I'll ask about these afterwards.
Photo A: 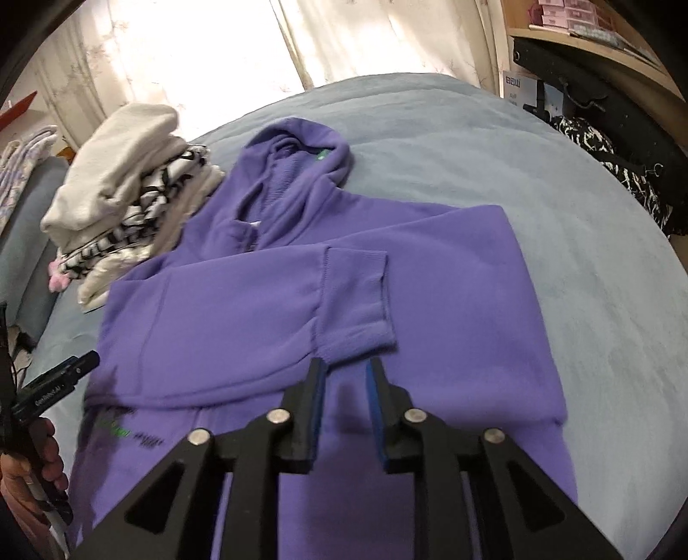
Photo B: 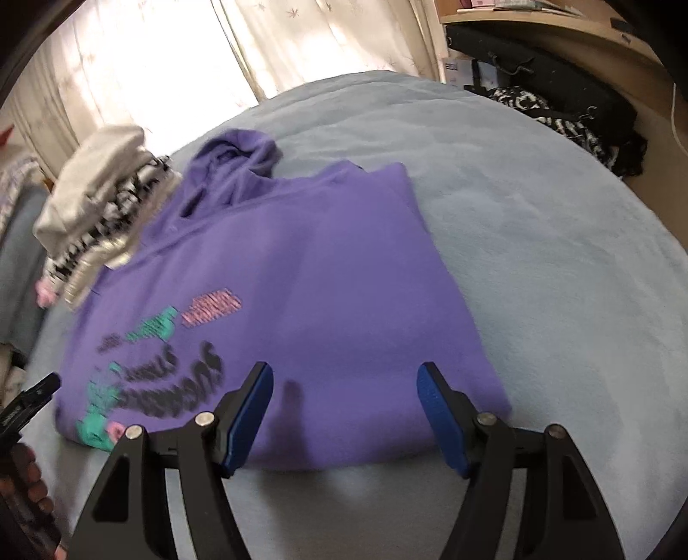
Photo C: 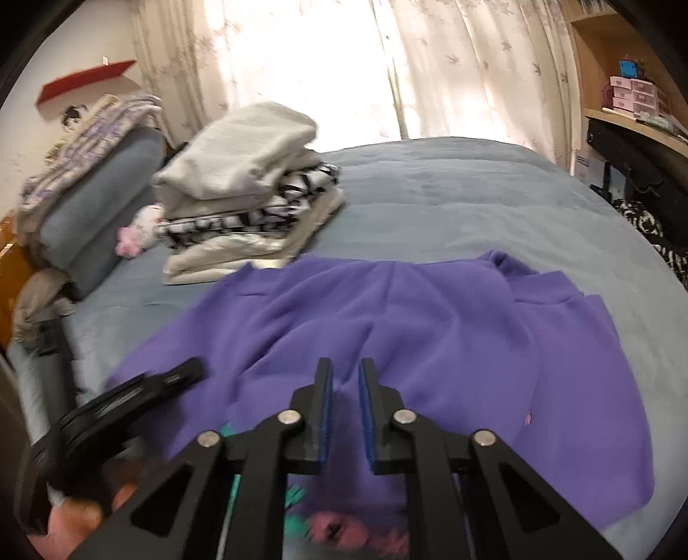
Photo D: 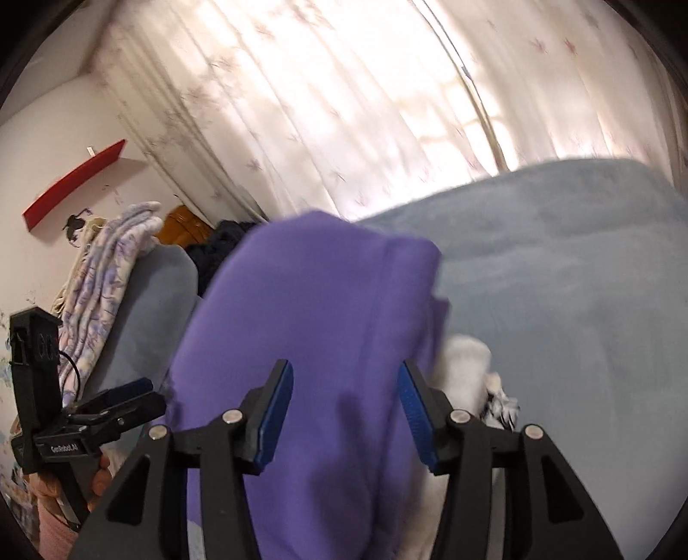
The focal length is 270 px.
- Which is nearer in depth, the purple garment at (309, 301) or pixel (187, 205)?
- the purple garment at (309, 301)
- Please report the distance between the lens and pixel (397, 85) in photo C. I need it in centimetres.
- approximately 89.4 cm
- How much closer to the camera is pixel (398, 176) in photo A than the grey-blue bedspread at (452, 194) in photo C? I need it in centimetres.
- 19.3 cm
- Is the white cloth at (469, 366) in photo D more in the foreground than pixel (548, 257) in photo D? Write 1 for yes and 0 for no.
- 1
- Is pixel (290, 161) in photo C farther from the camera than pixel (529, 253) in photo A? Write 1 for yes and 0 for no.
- 1
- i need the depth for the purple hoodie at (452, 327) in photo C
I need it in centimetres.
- approximately 19.7 cm
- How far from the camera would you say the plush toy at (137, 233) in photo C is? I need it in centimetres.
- approximately 64.0 cm
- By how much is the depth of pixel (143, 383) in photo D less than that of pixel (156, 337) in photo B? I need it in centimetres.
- 3.7 cm
